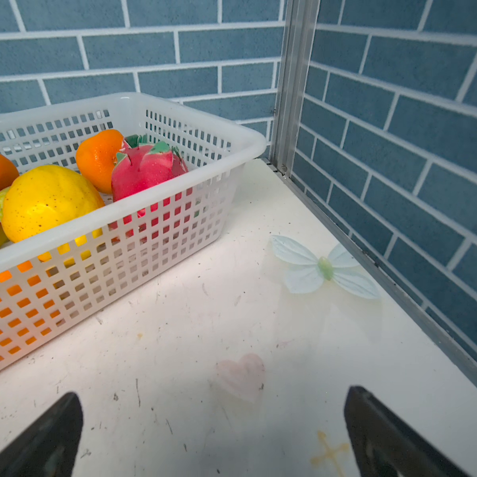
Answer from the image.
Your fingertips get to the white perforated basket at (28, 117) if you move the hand 21.0 cm to the left, 7.3 cm up and 27.8 cm forward.
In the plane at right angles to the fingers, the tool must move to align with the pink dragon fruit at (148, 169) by 5.4 cm to the left and 3.7 cm up.
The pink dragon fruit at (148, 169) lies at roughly 24.2 cm from the camera.
